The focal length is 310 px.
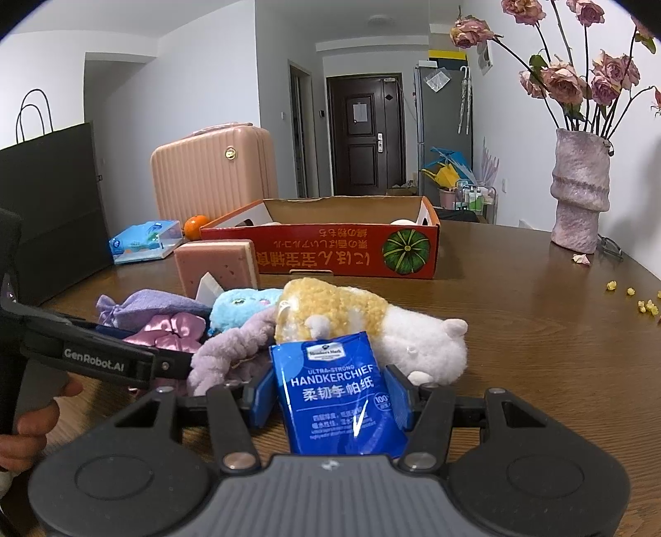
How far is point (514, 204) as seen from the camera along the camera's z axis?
4.614ft

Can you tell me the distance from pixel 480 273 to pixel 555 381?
0.708ft

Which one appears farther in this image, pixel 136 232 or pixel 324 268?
pixel 136 232

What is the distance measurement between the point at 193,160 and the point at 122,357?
1.966 ft

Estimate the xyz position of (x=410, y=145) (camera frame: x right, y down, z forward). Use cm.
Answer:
(119.9, -232.3, 414.8)

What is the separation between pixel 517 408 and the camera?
75 millimetres

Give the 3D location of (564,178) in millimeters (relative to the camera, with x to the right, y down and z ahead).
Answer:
(435, -224, 417)

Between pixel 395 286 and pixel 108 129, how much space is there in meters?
4.502

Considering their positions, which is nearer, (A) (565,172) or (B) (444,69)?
(A) (565,172)

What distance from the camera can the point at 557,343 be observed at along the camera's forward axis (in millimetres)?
235

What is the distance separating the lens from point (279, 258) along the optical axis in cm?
39.8

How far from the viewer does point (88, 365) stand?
126mm

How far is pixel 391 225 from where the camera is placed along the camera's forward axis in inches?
13.60

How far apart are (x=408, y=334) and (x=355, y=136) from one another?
4.829 meters

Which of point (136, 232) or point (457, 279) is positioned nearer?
point (457, 279)

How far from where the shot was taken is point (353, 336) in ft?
0.482

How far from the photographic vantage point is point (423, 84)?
2.311 metres
